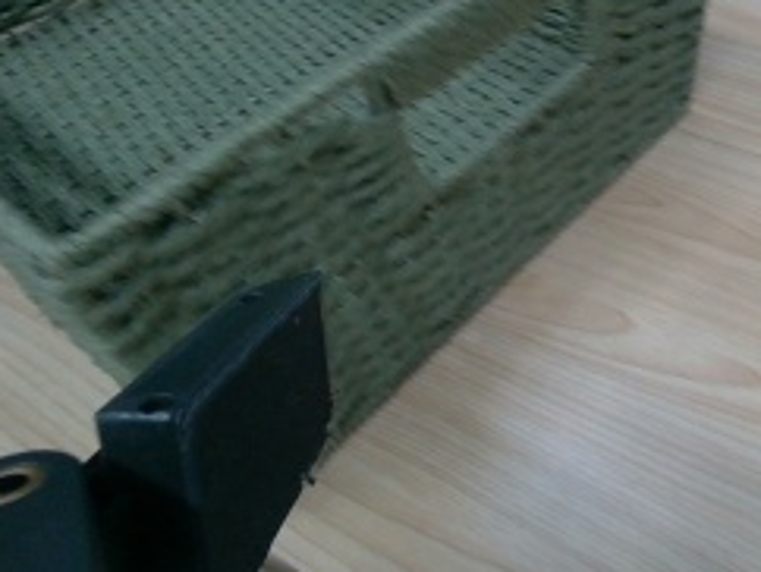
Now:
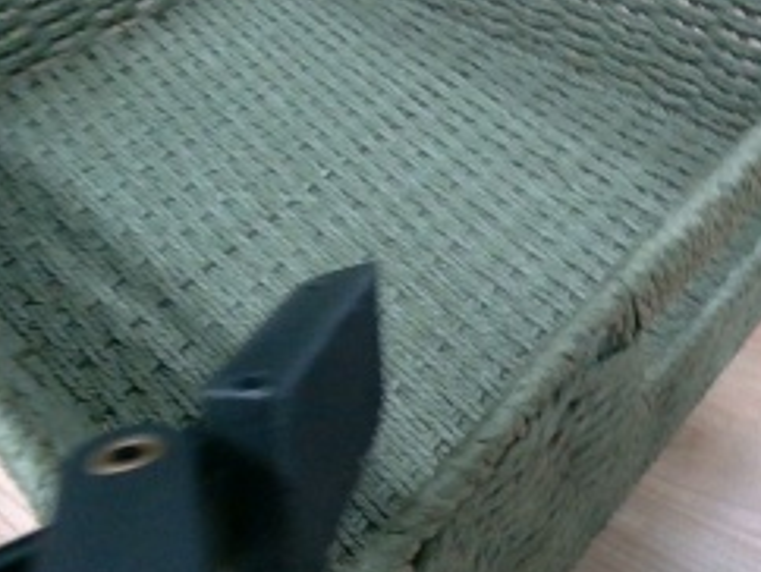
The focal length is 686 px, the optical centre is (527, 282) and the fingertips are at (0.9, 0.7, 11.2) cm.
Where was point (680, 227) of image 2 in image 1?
[418, 26]
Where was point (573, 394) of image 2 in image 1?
[334, 136]
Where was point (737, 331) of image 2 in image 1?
[562, 186]
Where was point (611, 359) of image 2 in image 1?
[370, 120]
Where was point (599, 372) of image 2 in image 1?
[358, 127]
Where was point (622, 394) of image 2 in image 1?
[388, 156]
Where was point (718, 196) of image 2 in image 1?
[452, 9]
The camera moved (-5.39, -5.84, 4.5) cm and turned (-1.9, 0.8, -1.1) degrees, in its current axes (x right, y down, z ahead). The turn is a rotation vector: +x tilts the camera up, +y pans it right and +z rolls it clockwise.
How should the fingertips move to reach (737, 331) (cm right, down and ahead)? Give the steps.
Same point in image 1: (562, 186)
Lens distortion: small
With the camera's turn undone = (562, 186) rotated by (1.9, -0.8, 1.1) degrees = (555, 163)
Parallax in x = 555 − 737 = -182 px
Pixels from centre = 555 − 527 = 28 px
Depth = (focal length × move right − pixels from centre × move ahead) ÷ parallax = (686 × (-5.39) − 28 × 4.5) ÷ (-182) = (-3697.54 − 126) ÷ (-182) = -3823.54 ÷ (-182) = 21.0 cm
Right of the camera = (x − centre x) × depth ÷ focal length = (737 − 527) × 21.0 ÷ 686 = 6.4 cm
Down from the camera = (y − centre y) × depth ÷ focal length = (331 − 282) × 21.0 ÷ 686 = 1.5 cm
From the fingertips = (right, down, depth) − fingertips = (6.4, 1.5, 21.0) − (0.9, 0.7, 11.2) = (5.5, 0.8, 9.8) cm
Would the fingertips close on that exact spot? no
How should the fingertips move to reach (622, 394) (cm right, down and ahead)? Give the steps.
Same point in image 1: (388, 156)
Lens distortion: small
With the camera's turn undone = (388, 156) rotated by (1.9, -0.8, 1.1) degrees = (380, 129)
Parallax in y = 129 − 394 = -265 px
Pixels from centre = 129 − 282 = -153 px
Depth = (focal length × move down − pixels from centre × move ahead) ÷ parallax = (686 × (-5.84) − (-153) × 4.5) ÷ (-265) = (-4006.24 − (-688.5)) ÷ (-265) = -3317.74 ÷ (-265) = 12.5 cm
Right of the camera = (x − centre x) × depth ÷ focal length = (622 − 527) × 12.5 ÷ 686 = 1.7 cm
Down from the camera = (y − centre y) × depth ÷ focal length = (394 − 282) × 12.5 ÷ 686 = 2.0 cm
From the fingertips = (right, down, depth) − fingertips = (1.7, 2.0, 12.5) − (0.9, 0.7, 11.2) = (0.8, 1.3, 1.3) cm
Would the fingertips close on that exact spot? maybe
